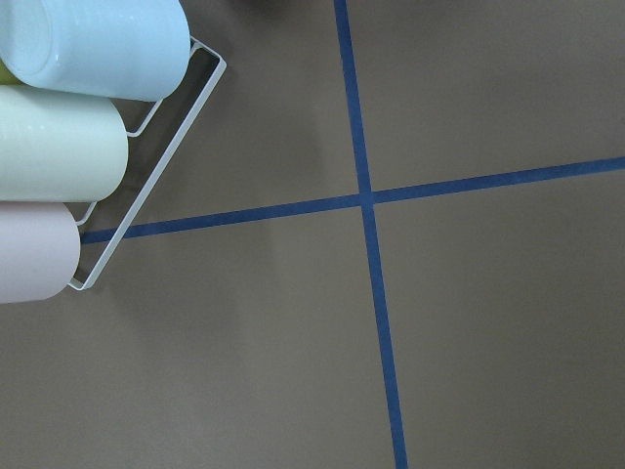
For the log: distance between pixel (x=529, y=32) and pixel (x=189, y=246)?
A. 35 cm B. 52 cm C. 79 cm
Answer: A.
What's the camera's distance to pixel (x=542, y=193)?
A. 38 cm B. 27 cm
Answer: A.
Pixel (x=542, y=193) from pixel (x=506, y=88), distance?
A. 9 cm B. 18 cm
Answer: A.
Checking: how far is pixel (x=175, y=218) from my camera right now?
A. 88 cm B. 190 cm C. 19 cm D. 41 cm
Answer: D.
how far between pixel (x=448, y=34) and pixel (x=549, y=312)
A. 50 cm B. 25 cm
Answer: B.
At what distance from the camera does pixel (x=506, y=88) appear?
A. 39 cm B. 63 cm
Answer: A.
